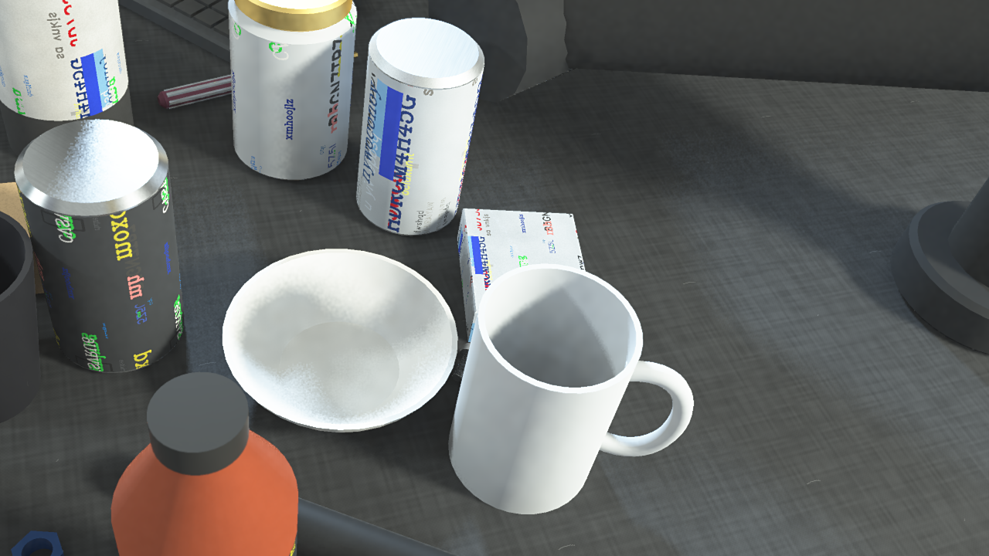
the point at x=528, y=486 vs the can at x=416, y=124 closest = the point at x=528, y=486
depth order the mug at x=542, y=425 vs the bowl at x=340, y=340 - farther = the bowl
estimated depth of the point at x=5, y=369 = 45.4 centimetres
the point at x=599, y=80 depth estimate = 77.1 centimetres
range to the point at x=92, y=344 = 49.1 centimetres
